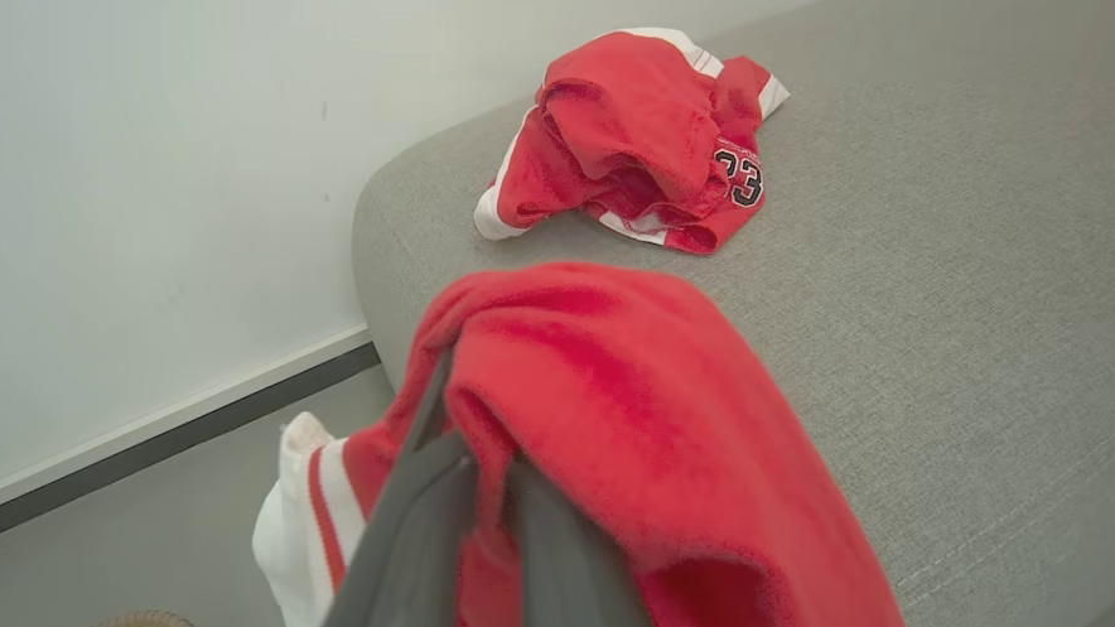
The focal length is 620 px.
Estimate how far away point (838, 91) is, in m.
0.428
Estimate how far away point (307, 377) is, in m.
0.828
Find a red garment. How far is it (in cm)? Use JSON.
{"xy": [637, 143], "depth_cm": 31.4}
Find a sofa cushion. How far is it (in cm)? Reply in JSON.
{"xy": [1028, 216], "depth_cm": 31.1}
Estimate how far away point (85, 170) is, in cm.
59.4
